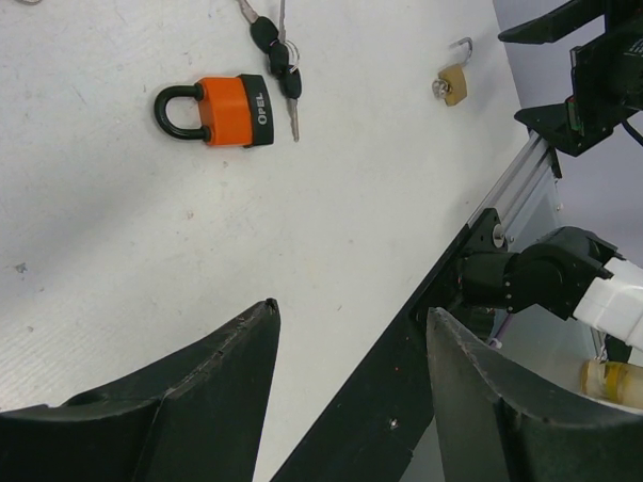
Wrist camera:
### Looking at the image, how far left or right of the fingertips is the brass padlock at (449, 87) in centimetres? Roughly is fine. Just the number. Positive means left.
-9

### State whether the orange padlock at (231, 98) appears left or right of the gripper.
left

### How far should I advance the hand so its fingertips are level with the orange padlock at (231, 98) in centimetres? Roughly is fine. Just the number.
18

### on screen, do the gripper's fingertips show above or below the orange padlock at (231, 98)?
below

